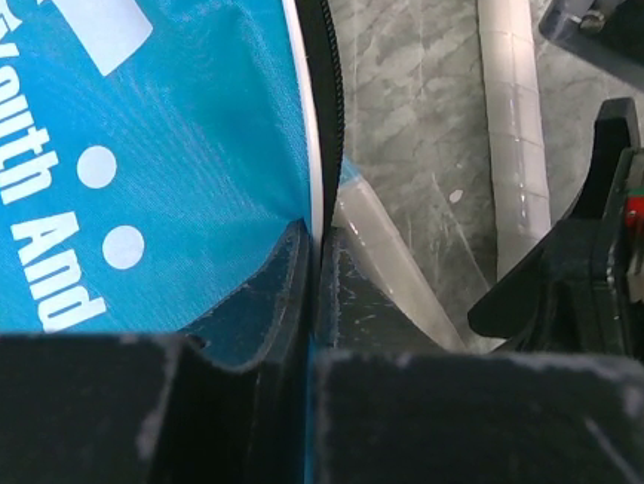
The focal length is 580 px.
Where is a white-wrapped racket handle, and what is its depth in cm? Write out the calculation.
Position in the image: (518, 164)
Endpoints: (489, 121), (541, 117)
Apparent size = √((541 - 489)² + (121 - 117)²) = 52 px
True size ≈ 2.5 cm
Distance from the camera = focal length · true size / apparent size = 580 · 2.5 / 52 = 27.9 cm
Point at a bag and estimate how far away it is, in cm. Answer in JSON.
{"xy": [109, 82], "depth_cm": 17.1}
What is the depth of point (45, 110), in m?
0.176
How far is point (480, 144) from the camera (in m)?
0.299
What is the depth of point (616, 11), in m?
0.136
